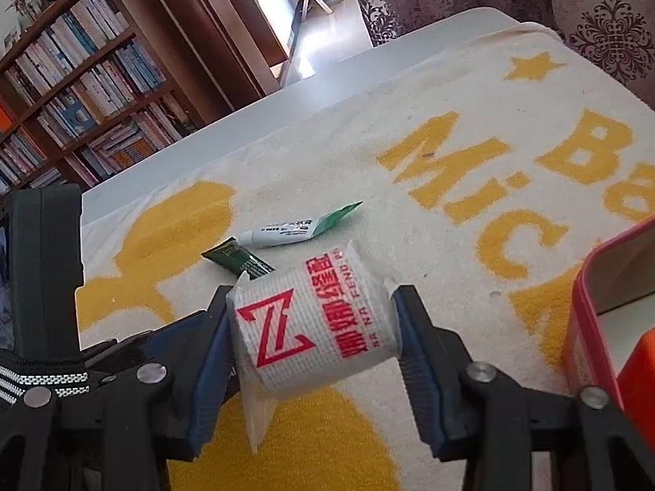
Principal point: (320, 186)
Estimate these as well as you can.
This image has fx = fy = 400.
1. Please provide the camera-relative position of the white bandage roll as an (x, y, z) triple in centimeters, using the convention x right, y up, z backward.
(0.0, -3.1, -9.2)
